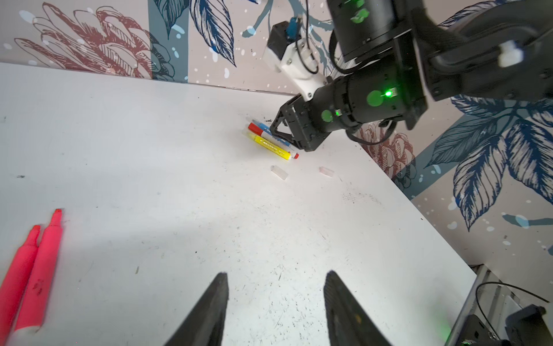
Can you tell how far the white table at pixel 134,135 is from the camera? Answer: 14.0 in
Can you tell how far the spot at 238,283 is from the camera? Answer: 10.6 in
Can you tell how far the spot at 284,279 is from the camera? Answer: 11.7 in
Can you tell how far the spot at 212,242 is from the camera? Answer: 11.5 in
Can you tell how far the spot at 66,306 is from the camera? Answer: 7.7 in
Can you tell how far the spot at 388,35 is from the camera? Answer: 6.7 in
